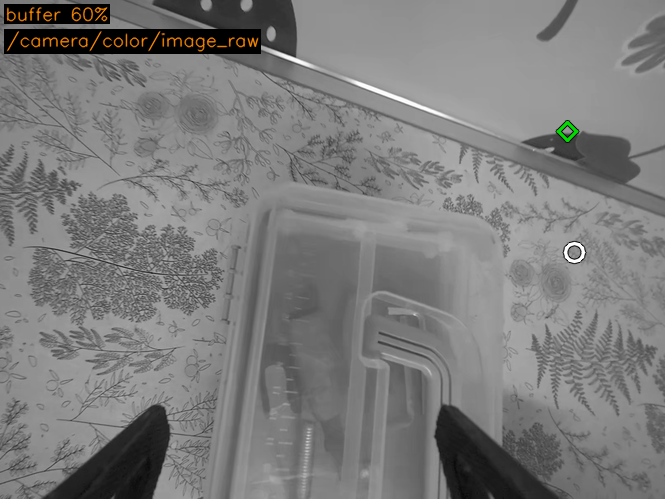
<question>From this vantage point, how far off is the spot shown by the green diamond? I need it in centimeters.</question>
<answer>34.5 centimetres</answer>
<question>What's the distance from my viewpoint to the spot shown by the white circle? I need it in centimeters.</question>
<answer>34.1 centimetres</answer>
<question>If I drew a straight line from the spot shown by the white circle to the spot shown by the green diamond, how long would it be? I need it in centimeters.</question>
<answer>12.6 centimetres</answer>
